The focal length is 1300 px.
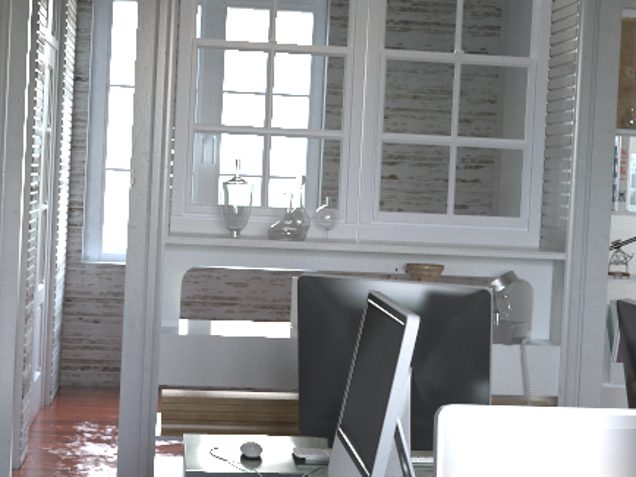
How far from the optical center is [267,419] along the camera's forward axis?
471 cm

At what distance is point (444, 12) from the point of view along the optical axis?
5097 millimetres

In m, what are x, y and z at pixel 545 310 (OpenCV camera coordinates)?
(0.88, 0.28, 5.04)

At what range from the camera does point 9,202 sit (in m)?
4.60

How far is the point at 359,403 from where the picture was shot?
2680 millimetres

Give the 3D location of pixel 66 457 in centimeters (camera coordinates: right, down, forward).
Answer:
(-123, 107, 640)

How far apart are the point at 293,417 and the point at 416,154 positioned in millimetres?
1163

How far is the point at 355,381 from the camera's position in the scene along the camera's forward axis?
9.14ft

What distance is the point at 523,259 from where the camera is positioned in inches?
198

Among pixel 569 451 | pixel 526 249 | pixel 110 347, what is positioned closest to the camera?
pixel 569 451

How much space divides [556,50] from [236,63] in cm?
125

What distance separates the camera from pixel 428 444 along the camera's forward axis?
3175 millimetres

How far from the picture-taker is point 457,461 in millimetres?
1480

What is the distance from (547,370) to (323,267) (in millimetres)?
926

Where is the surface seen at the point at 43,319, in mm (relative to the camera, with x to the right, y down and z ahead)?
(-1584, 467, 7496)

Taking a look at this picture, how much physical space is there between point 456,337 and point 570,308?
6.11 feet

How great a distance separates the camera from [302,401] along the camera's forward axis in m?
3.26

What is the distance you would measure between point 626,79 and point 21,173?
90.6 inches

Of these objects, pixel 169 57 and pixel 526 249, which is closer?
pixel 169 57

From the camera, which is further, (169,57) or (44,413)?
(44,413)

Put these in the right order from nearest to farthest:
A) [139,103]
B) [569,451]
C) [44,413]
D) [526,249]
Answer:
[569,451] < [139,103] < [526,249] < [44,413]

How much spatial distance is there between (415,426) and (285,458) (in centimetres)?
38
